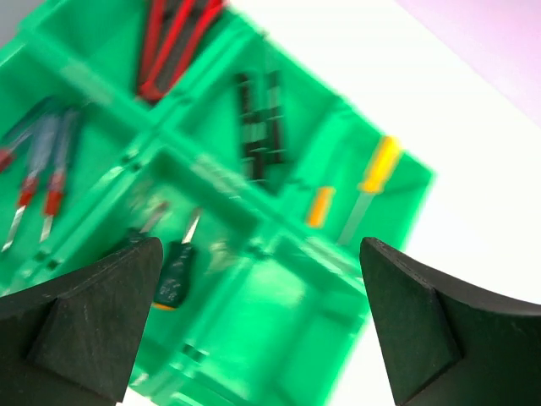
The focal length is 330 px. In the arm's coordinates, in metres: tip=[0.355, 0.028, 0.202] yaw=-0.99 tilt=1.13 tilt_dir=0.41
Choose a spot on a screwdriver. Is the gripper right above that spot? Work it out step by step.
Screwdriver: pixel (173, 285)
Where the gripper would land: (200, 263)
Offset right in the image ≈ -0.027 m
Offset up in the image ≈ -0.021 m
Image right, in the arm's axes = (cos(yaw), sin(yaw)) = (cos(-0.99), sin(-0.99)) = (0.549, -0.836)
Image up, in the arm's axes = (-sin(yaw), cos(yaw)) = (0.836, 0.549)
Move = offset right * image right + offset up * image up = -0.027 * (0.549, -0.836) + (-0.021) * (0.836, 0.549) = (-0.032, 0.011) m
Target = tip + move = (0.355, 0.028) + (-0.032, 0.011) = (0.323, 0.039) m
Distance to move = sqrt((-0.032)^2 + 0.011^2) = 0.034 m
Lined up (within 0.02 m)? 0.034 >= 0.02, so no
